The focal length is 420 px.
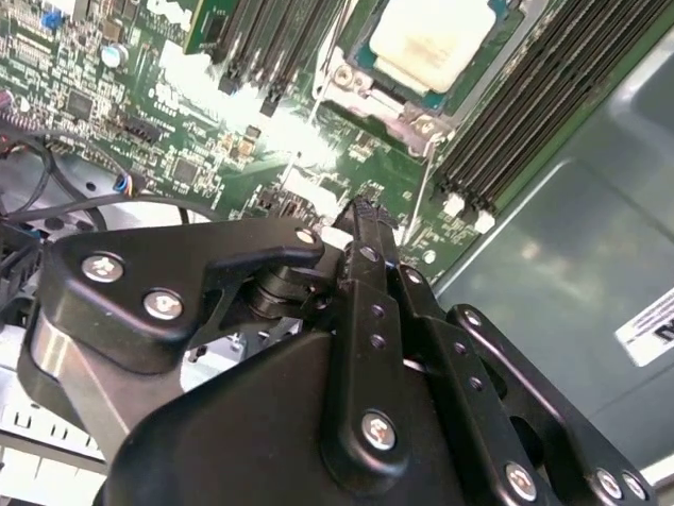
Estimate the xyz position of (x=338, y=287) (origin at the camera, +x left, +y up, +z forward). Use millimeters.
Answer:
(0, -9, 105)

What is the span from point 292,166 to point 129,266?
16.0 cm

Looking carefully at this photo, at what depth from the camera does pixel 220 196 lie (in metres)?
0.24

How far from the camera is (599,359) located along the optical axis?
148 millimetres

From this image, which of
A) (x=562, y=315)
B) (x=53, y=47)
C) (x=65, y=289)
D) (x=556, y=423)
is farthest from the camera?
(x=53, y=47)

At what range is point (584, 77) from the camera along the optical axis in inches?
7.60

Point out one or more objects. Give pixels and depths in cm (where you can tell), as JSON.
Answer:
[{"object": "thin wire lever", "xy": [419, 199]}, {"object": "silvery cpu cover", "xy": [360, 88], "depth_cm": 19.6}]

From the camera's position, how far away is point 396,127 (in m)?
0.20

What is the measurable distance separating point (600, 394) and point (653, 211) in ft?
0.23

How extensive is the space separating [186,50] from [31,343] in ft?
0.43

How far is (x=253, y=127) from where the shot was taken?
21.2 cm

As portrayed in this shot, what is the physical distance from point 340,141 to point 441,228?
78mm

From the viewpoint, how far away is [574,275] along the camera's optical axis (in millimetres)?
175

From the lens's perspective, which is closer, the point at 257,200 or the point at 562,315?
the point at 562,315

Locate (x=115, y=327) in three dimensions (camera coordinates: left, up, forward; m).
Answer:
(0.034, -0.011, 0.064)

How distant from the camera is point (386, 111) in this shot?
7.87 inches

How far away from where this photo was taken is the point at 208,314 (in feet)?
0.31

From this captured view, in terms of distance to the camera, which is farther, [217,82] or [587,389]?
[217,82]
